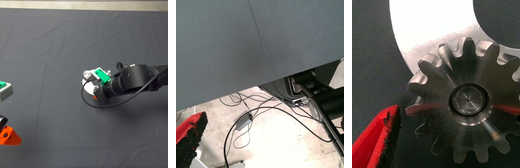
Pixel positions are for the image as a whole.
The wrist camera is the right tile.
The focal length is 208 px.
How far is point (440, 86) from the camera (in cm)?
7.8
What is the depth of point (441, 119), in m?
0.079
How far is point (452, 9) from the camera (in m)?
0.108
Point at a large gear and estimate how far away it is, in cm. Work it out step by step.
Position in the image: (471, 99)
Edges: (451, 146), (493, 42)
Size in the image = √((493 − 451)² + (146 − 42)²) = 112 px
Real size ≈ 4.4 cm
Distance from the camera = focal length × real size / size in the image = 208 × 4.4 / 112 = 8.2 cm
